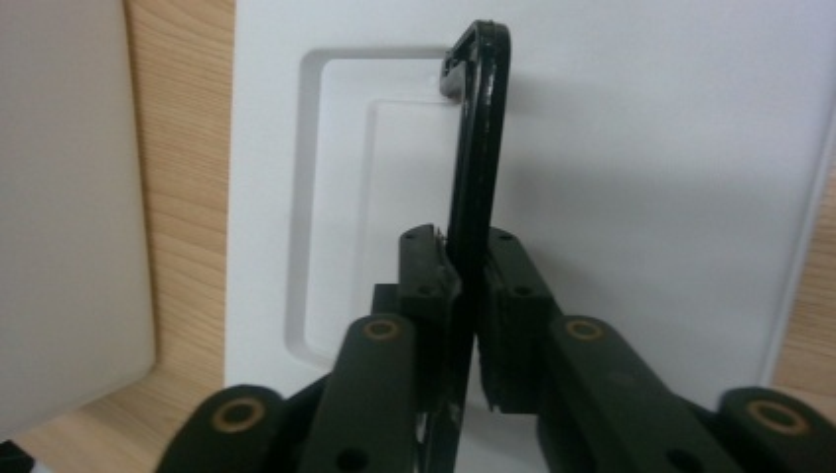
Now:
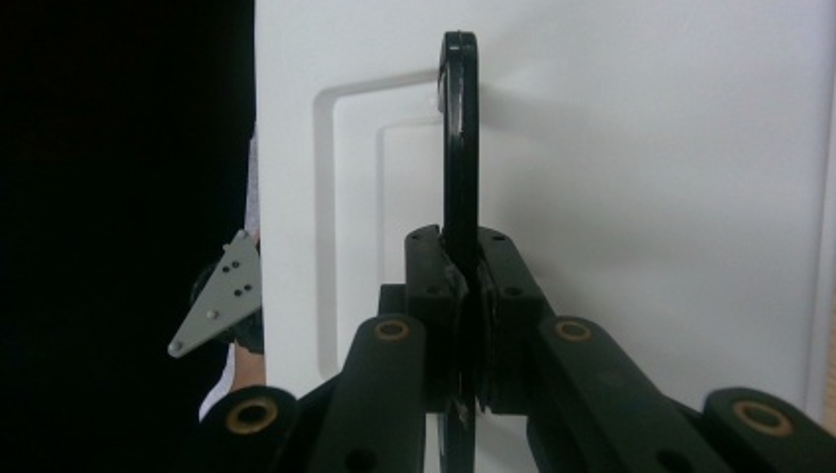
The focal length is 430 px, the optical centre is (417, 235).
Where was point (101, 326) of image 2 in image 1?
out of view
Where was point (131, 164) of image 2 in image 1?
out of view
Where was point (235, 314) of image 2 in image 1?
out of view
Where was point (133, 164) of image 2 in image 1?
out of view
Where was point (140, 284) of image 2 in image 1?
out of view
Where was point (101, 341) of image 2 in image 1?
out of view
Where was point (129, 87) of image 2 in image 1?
out of view
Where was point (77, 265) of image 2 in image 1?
out of view
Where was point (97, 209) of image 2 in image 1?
out of view
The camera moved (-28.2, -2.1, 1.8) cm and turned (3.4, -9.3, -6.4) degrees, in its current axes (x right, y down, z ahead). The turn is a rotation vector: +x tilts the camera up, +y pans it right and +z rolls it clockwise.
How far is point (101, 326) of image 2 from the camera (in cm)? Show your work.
Same point in image 1: out of view, so can't triangulate
Depth by eye ≈ 87.7 cm
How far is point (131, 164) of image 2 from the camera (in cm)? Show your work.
Same point in image 1: out of view, so can't triangulate
Depth by eye ≈ 85.2 cm
